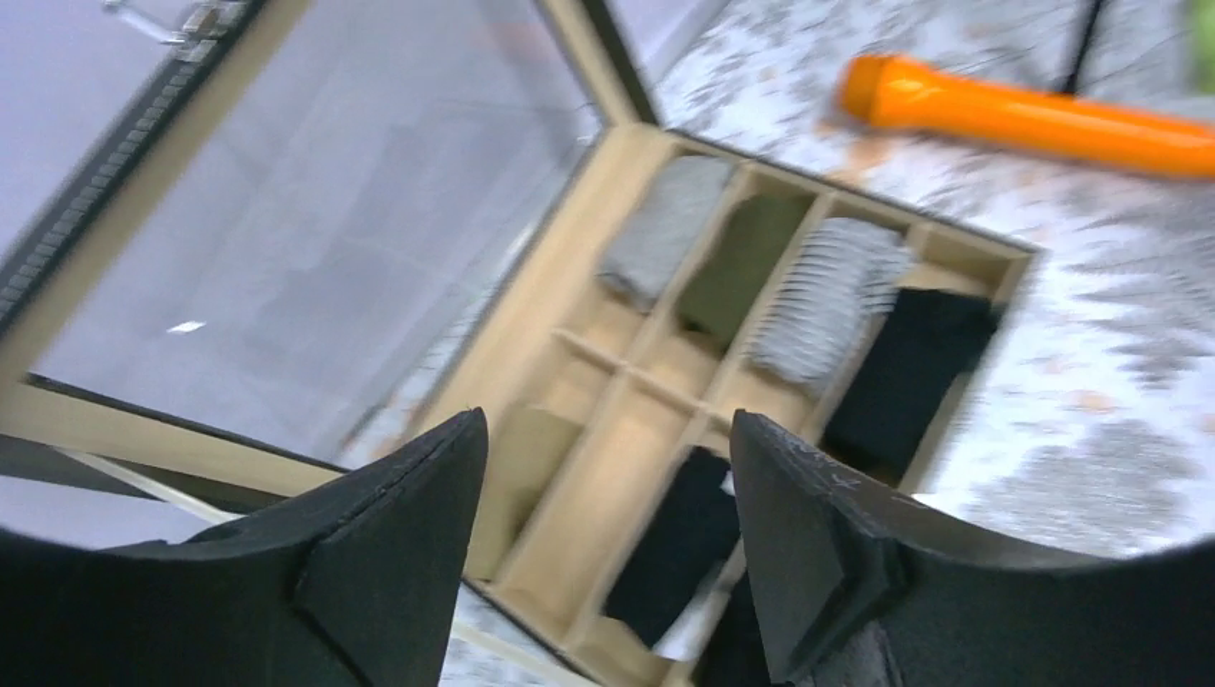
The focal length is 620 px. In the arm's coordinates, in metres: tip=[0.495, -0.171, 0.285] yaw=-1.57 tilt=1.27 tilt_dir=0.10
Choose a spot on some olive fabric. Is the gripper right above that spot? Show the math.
Olive fabric: at (719, 294)
Where the gripper would land: (720, 524)
Gap right in the picture ≈ 0.009 m
Gap up in the picture ≈ 0.140 m
Picture right, in the arm's axes = (cos(yaw), sin(yaw)) = (cos(-1.57), sin(-1.57)) = (0.001, -1.000)
Picture up, in the arm's axes = (-sin(yaw), cos(yaw)) = (1.000, 0.001)
Move = gap right · picture right + gap up · picture up = 0.009 · (0.001, -1.000) + 0.140 · (1.000, 0.001) = (0.140, -0.009) m
Goal = tip + move = (0.495, -0.171) + (0.140, -0.009) = (0.635, -0.180) m
Length of the move = √(0.140² + (-0.009)²) = 0.140 m
Lined up (within 0.02 m)? 0.140 ≥ 0.02, so no
